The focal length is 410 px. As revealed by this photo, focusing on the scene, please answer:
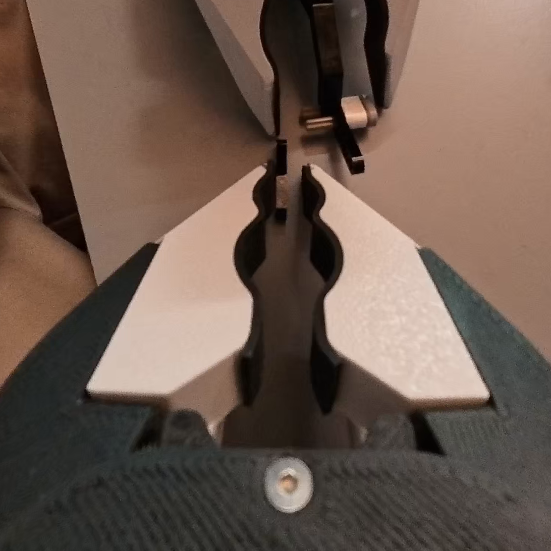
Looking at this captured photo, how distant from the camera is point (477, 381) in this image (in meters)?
0.07

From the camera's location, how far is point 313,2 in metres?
0.13

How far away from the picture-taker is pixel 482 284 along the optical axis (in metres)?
0.15

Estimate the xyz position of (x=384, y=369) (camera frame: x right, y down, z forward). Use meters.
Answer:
(0.018, 0.015, 0.071)

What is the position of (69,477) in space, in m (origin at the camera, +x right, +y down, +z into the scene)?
(-0.027, 0.025, 0.061)

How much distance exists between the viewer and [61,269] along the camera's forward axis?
20.4cm

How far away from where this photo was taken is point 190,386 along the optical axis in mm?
70

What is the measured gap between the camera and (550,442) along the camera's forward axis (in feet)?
0.20

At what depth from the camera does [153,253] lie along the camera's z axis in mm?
93

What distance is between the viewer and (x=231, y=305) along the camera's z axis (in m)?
0.08

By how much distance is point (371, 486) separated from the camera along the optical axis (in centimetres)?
5.5

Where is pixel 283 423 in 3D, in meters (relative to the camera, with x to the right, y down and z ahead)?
(0.004, 0.046, 0.145)
